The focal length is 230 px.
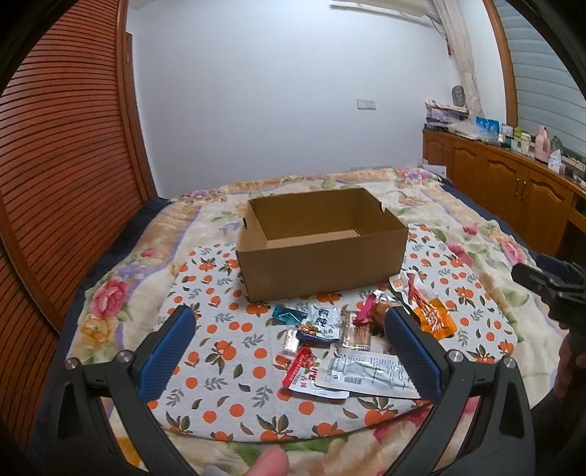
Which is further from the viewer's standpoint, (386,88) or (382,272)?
(386,88)

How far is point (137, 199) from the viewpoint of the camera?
0.82 metres

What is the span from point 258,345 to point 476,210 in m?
0.99

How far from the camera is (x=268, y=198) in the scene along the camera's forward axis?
560 mm

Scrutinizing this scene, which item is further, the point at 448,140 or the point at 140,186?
the point at 448,140

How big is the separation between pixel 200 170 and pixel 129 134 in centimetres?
108.8

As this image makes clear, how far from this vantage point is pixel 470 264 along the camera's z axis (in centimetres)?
45.4

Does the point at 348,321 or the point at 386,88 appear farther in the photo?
the point at 386,88

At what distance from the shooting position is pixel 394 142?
176.4 cm

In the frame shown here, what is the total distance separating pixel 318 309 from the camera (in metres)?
0.38

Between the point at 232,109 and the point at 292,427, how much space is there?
1936 millimetres

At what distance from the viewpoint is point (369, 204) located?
53.1cm

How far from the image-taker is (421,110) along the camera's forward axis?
1.58 metres

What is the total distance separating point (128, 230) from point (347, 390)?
81.5 cm

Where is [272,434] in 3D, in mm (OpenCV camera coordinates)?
(-23, 245, 211)

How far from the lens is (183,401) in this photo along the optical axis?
247 millimetres

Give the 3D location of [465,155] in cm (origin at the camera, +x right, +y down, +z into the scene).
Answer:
(131.3, -65.9, 122.2)

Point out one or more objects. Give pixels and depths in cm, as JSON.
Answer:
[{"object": "floral blanket", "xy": [109, 293], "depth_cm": 39.4}, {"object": "open brown cardboard box", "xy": [322, 249], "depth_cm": 36.8}, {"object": "scattered foil snack packets", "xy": [329, 340], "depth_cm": 32.5}, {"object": "orange-patterned grey mat", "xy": [219, 329], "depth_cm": 37.3}]
